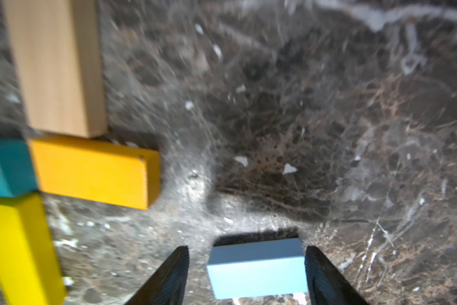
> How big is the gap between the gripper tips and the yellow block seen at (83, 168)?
96 mm
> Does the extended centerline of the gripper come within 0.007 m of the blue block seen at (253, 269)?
no
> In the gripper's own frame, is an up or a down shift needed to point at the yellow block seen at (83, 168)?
up
